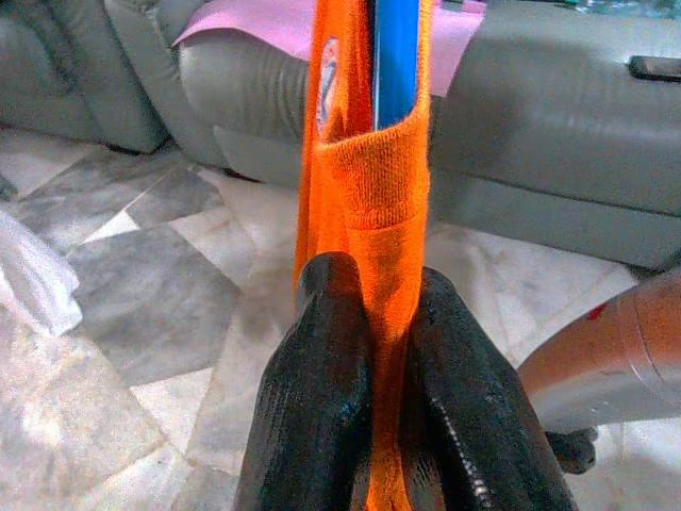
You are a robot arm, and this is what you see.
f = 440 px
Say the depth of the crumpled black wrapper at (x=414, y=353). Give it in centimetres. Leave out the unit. Crumpled black wrapper not visible.
